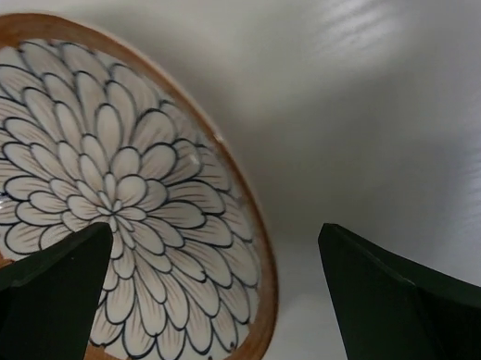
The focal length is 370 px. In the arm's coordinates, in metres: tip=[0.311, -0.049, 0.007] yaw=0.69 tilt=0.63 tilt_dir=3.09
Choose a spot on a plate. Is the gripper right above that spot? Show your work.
Plate: pixel (62, 133)
Going straight down, the gripper lands at: (236, 207)
Gap right in the image ≈ -0.099 m
Gap up in the image ≈ 0.022 m
Image right, in the arm's axes = (cos(yaw), sin(yaw)) = (cos(0.69), sin(0.69)) = (0.771, 0.637)
Image up, in the arm's axes = (-sin(yaw), cos(yaw)) = (-0.637, 0.771)
Move = gap right × image right + gap up × image up = -0.099 × (0.771, 0.637) + 0.022 × (-0.637, 0.771) = (-0.090, -0.046) m
New position = tip + move = (0.311, -0.049) + (-0.090, -0.046) = (0.221, -0.095) m
Distance to move = √((-0.090)² + (-0.046)²) = 0.101 m
Lined up (within 0.02 m)? 0.101 ≥ 0.02, so no
